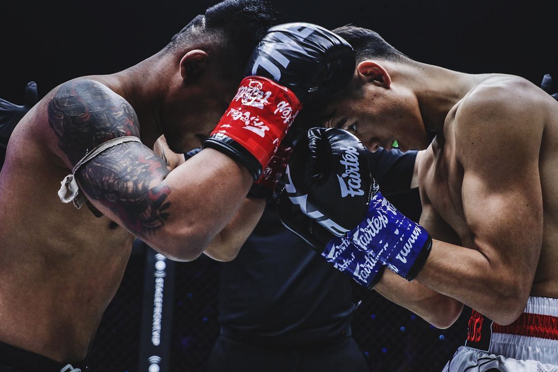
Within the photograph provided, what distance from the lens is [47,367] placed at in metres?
1.30

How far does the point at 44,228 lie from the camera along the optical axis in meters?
1.30

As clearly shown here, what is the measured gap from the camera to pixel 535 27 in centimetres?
378

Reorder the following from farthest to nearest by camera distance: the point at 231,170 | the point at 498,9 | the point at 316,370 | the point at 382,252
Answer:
the point at 498,9, the point at 316,370, the point at 382,252, the point at 231,170

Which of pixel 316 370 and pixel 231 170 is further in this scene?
pixel 316 370

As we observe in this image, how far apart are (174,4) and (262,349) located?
2.48 m

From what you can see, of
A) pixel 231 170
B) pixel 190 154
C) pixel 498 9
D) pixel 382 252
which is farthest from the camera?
pixel 498 9

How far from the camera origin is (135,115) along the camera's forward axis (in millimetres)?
1191

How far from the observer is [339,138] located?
4.72ft

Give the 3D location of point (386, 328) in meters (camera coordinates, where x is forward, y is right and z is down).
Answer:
(2.73, 0.55, 0.72)

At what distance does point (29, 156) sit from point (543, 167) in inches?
49.0

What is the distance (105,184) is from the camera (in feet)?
3.49

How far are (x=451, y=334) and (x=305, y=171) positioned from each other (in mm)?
1659

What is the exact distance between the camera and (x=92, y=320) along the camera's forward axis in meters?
1.43

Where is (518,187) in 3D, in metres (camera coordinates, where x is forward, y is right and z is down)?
(1.24, 0.56, 0.00)

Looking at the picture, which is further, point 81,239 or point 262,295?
point 262,295

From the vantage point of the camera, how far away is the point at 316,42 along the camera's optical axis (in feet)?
4.11

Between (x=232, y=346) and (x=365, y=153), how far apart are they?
1270mm

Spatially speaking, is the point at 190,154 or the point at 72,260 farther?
the point at 190,154

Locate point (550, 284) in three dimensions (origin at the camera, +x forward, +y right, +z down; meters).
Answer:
(1.31, 0.66, 0.24)

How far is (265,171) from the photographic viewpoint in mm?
1488

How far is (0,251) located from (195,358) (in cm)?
146

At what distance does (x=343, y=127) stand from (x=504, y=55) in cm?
270
